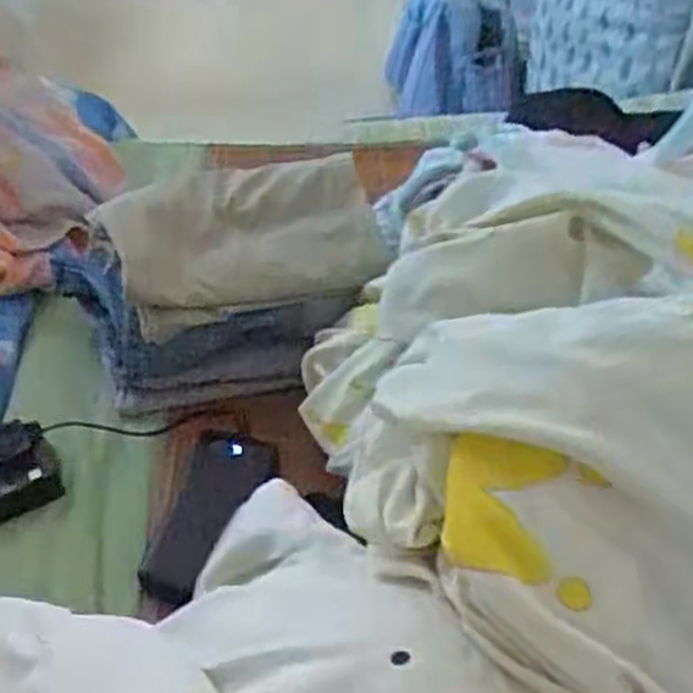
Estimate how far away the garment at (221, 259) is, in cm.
81.4
